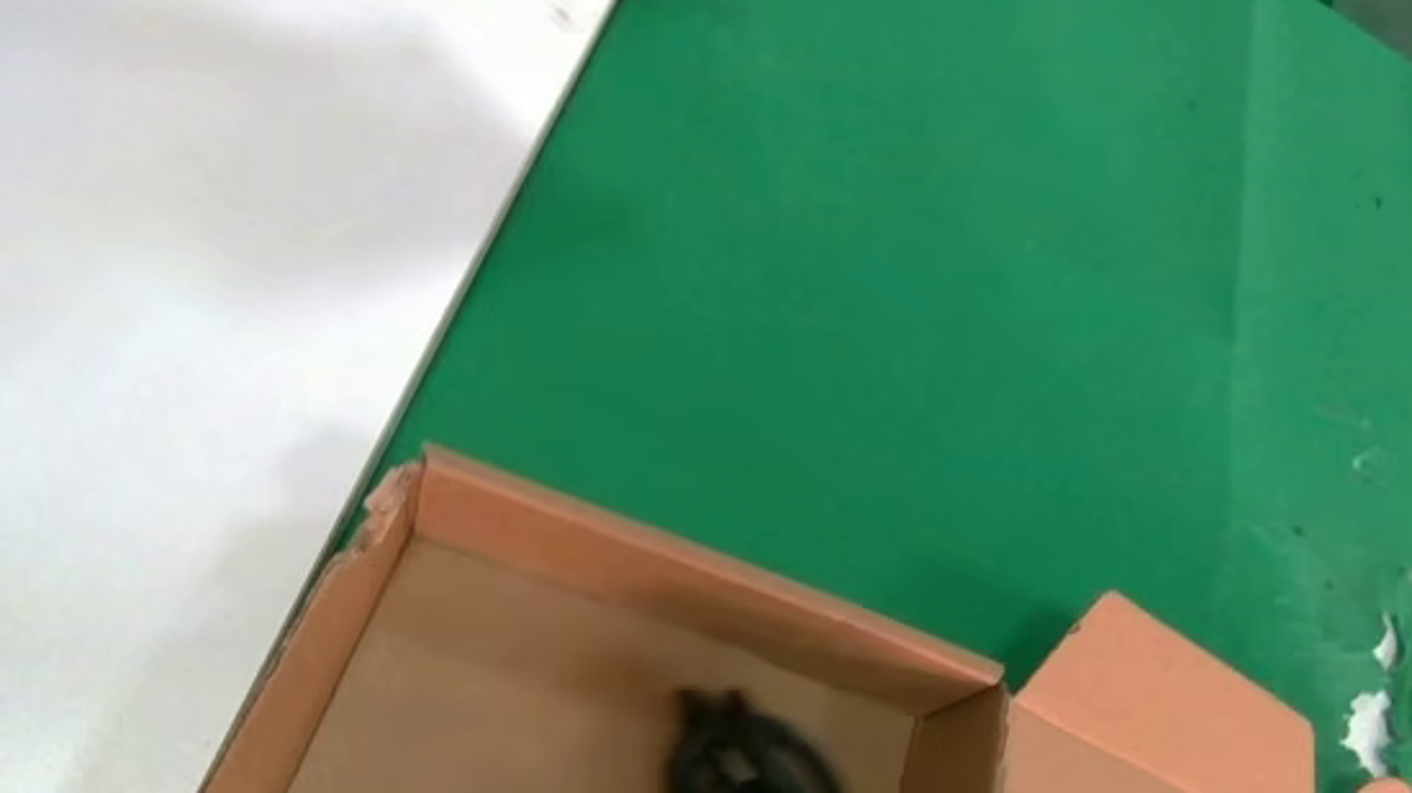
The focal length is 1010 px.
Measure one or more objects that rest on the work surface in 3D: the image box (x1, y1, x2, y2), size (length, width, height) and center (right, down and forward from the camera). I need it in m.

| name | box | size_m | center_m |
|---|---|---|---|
| brown cardboard strip | [416, 449, 1001, 716] | [0.169, 0.014, 0.044] | [0.000, 0.061, 0.293] |

